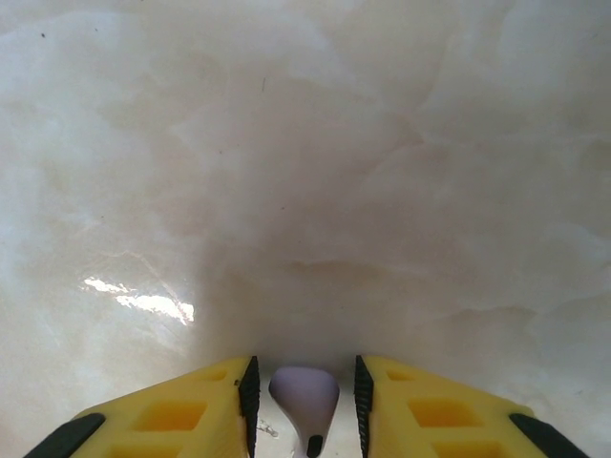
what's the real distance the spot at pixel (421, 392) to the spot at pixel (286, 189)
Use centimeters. about 4.9 centimeters
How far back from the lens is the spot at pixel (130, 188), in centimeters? about 8.3 centimeters
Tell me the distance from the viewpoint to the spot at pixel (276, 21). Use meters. about 0.073 meters
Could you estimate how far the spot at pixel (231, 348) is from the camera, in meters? about 0.092 meters
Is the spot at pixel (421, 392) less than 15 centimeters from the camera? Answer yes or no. yes
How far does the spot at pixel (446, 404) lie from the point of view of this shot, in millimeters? about 69 millimeters
